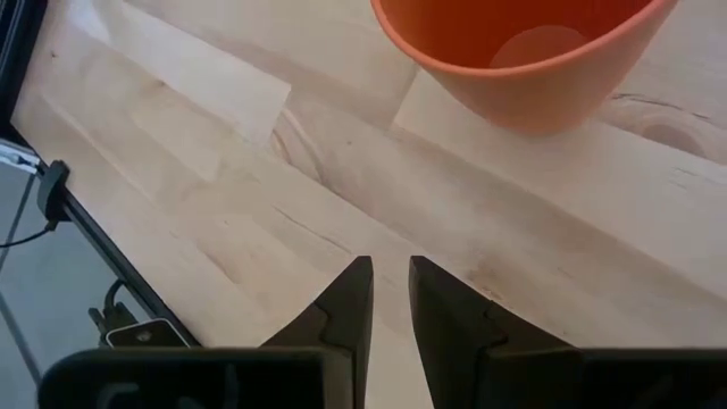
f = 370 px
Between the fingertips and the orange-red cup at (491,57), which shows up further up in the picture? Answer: the orange-red cup at (491,57)
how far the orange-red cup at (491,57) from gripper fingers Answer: about 13.1 centimeters
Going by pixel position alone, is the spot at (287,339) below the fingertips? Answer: yes
